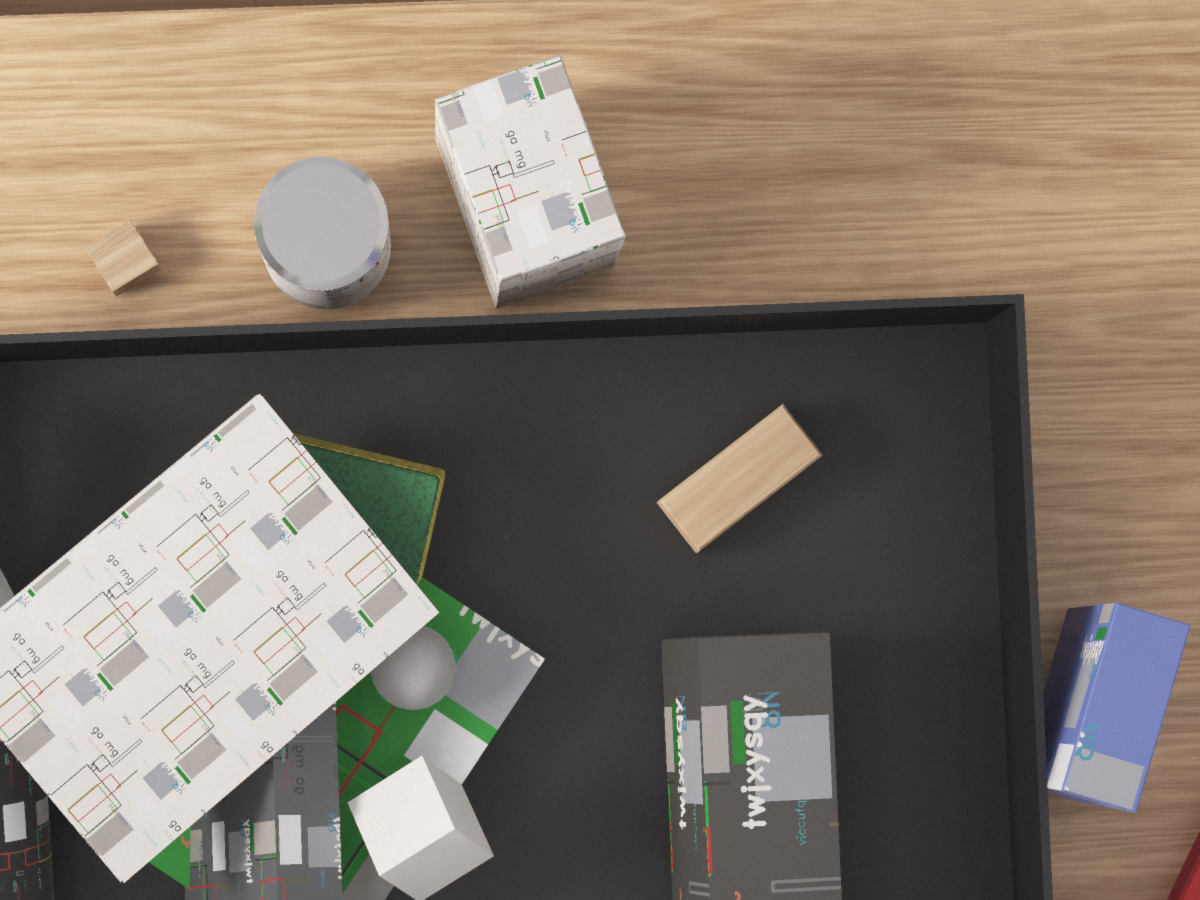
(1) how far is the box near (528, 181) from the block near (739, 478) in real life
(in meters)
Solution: 0.22 m or so.
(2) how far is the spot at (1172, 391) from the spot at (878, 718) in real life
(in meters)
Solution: 0.23 m or so.
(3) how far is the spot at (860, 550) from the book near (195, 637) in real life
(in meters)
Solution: 0.36 m or so.
